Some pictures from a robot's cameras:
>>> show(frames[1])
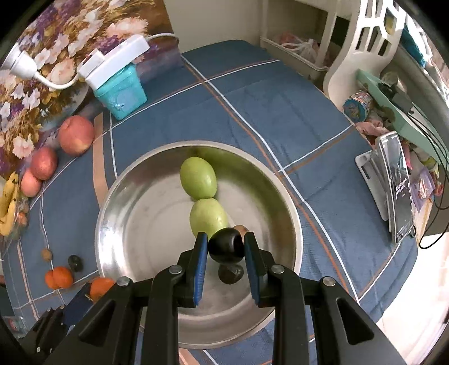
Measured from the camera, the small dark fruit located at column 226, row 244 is 11 centimetres away.
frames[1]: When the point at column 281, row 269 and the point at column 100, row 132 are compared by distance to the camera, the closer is the point at column 281, row 269.
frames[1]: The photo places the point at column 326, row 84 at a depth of 25 centimetres.
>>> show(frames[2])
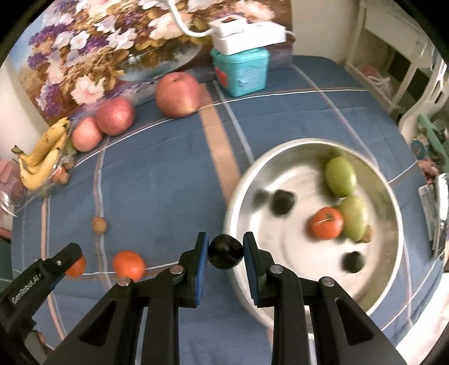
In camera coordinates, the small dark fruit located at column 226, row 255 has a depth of 11 centimetres.
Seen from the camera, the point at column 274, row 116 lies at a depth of 24 centimetres.
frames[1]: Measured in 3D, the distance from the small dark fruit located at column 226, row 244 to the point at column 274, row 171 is 13 centimetres.
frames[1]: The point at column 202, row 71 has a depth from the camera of 29 centimetres.
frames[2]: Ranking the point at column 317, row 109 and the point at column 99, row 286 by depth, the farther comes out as the point at column 317, row 109.
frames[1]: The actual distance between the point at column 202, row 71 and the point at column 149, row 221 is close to 30 centimetres.
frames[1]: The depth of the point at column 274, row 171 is 21 centimetres.
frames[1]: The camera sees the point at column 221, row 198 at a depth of 20 centimetres.
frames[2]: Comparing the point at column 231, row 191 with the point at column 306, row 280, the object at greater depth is the point at column 231, row 191.
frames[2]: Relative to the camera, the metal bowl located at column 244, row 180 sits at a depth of 18 centimetres.
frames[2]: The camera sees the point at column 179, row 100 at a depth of 22 centimetres.
